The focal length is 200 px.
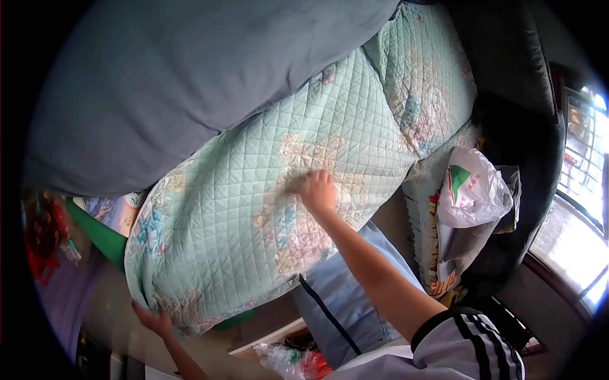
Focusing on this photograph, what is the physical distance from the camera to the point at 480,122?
2.595ft

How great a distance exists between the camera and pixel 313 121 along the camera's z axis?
46.7 centimetres

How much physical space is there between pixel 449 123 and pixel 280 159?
731mm

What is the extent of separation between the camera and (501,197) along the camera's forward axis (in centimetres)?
65.0

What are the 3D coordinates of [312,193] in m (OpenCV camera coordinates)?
(-0.018, -0.008, 0.478)

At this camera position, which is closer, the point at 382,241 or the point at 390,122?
the point at 390,122

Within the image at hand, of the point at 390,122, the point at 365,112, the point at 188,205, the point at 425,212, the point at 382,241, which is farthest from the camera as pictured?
the point at 425,212

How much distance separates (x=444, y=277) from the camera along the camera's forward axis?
135.4 cm

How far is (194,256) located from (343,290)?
0.41 m

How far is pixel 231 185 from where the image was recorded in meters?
0.40

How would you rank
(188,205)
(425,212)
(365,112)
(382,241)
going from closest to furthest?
(188,205)
(365,112)
(382,241)
(425,212)

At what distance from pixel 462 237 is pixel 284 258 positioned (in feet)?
3.33

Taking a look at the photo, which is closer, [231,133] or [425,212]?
[231,133]

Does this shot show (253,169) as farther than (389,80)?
No

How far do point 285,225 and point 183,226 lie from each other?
0.917ft

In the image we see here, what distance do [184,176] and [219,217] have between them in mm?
131

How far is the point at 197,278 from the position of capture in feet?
1.38

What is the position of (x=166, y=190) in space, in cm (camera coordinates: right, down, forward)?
(-34.2, -1.3, 33.6)

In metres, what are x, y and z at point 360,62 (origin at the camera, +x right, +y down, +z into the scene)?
(0.119, -0.391, 0.466)

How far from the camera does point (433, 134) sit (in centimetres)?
66.2

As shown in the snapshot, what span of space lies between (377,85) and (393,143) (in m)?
0.20

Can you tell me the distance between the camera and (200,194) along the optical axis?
370 mm

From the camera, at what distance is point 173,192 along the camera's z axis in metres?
0.36
